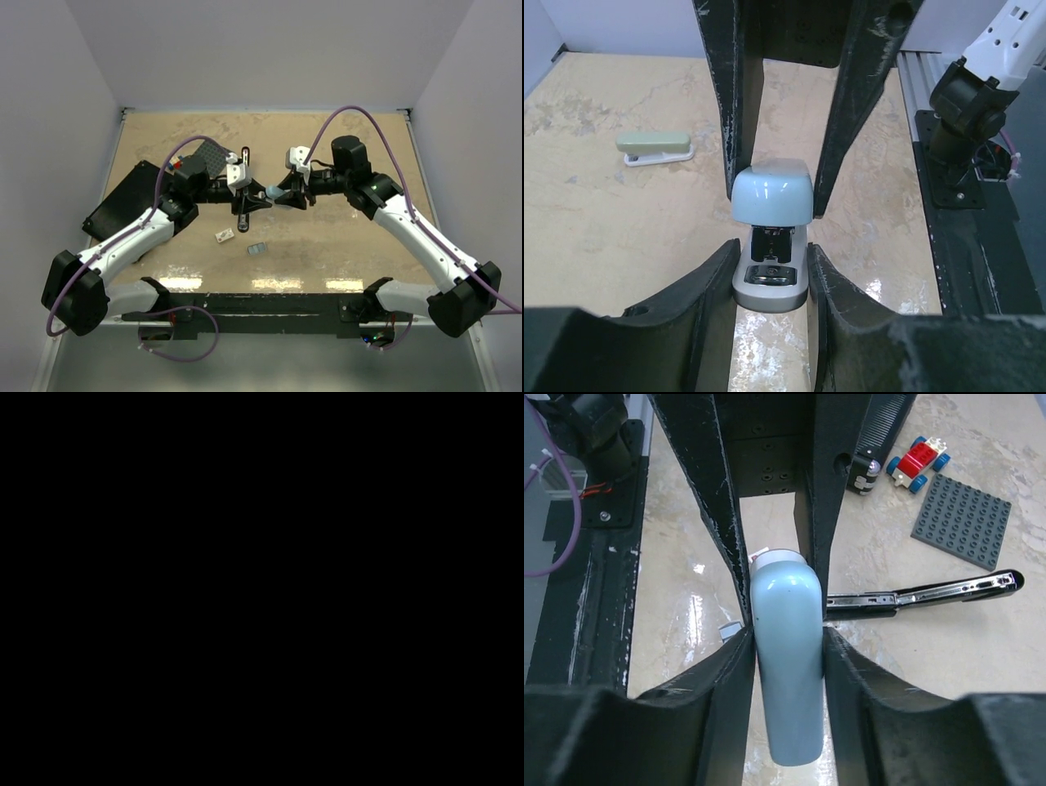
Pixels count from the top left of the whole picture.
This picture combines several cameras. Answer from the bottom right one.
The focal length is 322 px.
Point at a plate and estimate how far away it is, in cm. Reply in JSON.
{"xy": [960, 520], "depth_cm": 47.7}
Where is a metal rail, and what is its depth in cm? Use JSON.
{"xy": [924, 592], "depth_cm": 39.9}
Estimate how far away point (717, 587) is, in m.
0.430
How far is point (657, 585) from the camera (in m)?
0.425
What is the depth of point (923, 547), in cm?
47.0
